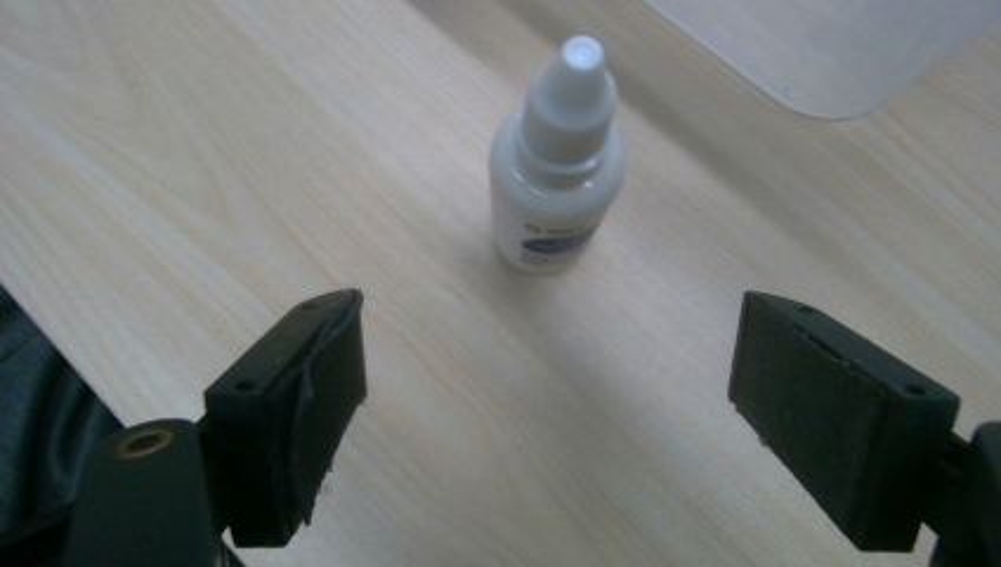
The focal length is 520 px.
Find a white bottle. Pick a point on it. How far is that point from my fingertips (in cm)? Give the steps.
Where the fingertips would meet: at (540, 313), depth ≈ 11.2 cm
White bottle: at (558, 154), depth ≈ 9.8 cm
Ahead = object depth - fingertip depth = 9.8 - 11.2 = -1.4 cm
Right of the fingertips ≈ 0.2 cm
Down from the fingertips ≈ -3.1 cm
Distance = sqrt(ahead^2 + right^2 + down^2) = sqrt((-1.4)^2 + 0.2^2 + (-3.1)^2) = 3.4 cm
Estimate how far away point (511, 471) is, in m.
0.149
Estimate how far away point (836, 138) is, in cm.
17.0
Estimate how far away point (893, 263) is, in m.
0.162
